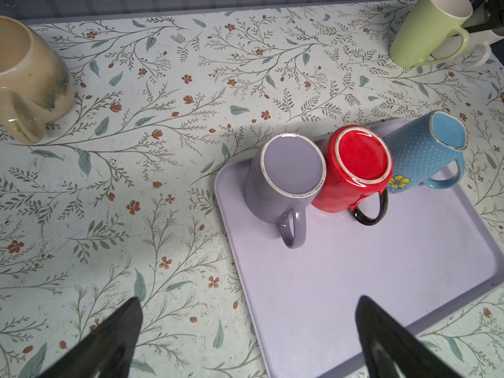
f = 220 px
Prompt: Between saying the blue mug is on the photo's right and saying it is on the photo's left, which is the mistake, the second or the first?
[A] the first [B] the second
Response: [B] the second

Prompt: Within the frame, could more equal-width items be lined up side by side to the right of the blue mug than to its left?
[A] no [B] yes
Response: [A] no

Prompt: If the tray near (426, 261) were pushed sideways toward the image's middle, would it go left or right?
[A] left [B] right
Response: [A] left

